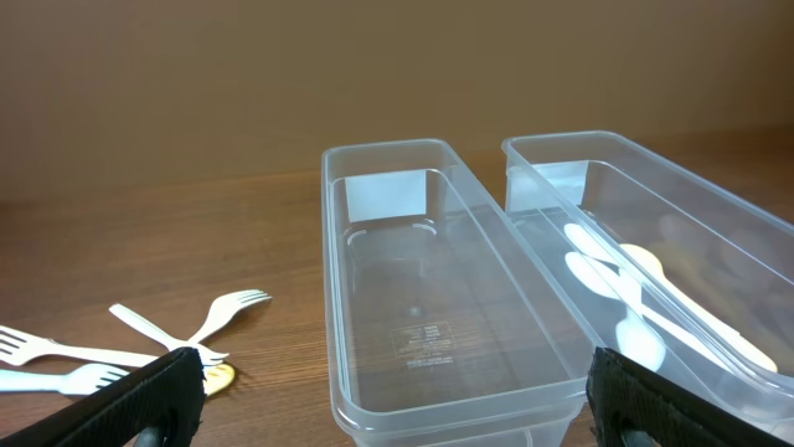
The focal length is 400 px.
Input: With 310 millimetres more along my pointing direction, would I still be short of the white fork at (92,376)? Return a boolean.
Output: False
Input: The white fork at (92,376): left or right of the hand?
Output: Left
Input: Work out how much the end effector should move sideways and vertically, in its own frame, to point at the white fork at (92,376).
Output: Left: 221 millimetres / down: 154 millimetres
